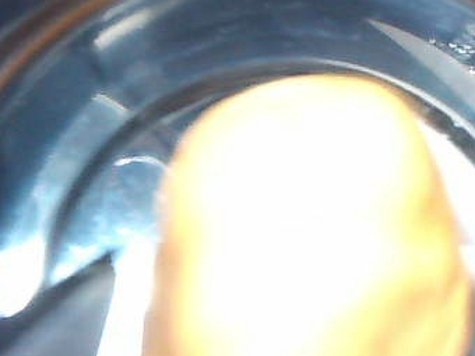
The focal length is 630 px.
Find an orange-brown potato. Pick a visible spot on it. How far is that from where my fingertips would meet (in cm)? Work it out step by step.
Where the fingertips would meet: pixel (290, 261), depth ≈ 13.4 cm
Orange-brown potato: pixel (308, 268), depth ≈ 9.8 cm
Forward = object depth − fingertip depth = 9.8 − 13.4 = -3.6 cm
Right of the fingertips ≈ 0.3 cm
Down from the fingertips ≈ -0.6 cm
Total distance = √(forward² + right² + down²) = √((-3.6)² + 0.3² + (-0.6)²) = 3.7 cm
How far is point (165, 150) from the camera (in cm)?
16.7
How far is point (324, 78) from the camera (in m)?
0.116
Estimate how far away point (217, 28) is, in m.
0.155
